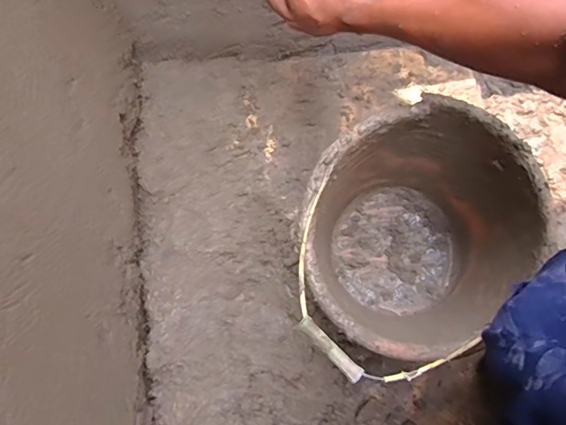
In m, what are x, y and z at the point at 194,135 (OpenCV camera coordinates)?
(-0.135, -0.119, 0.731)

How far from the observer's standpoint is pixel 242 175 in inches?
28.15

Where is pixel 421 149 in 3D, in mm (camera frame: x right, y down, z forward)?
(183, -82, 601)

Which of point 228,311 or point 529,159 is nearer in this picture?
point 529,159

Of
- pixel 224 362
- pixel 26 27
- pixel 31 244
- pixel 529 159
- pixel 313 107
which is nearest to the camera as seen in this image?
pixel 31 244

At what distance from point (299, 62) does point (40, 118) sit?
430 millimetres

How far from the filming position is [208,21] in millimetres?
706

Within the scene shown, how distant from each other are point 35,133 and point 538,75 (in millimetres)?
448

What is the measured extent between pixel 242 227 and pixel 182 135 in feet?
0.57

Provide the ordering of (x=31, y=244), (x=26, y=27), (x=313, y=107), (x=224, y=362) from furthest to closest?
(x=313, y=107) > (x=224, y=362) > (x=26, y=27) > (x=31, y=244)

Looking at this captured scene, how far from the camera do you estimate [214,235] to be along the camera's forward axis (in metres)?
0.69

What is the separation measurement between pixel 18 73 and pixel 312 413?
0.52 m

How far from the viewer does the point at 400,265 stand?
0.67 metres

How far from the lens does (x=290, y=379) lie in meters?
0.64

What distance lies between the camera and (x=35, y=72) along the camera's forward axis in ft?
1.51

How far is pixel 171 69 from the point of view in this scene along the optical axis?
2.475 feet

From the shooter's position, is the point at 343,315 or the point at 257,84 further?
the point at 257,84

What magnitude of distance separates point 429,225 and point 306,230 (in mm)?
265

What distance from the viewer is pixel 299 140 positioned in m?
0.73

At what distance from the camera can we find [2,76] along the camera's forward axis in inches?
16.20

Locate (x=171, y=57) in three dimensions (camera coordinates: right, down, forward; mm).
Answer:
(-172, -240, 739)

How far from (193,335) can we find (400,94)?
1.587 feet

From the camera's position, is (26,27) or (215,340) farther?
(215,340)
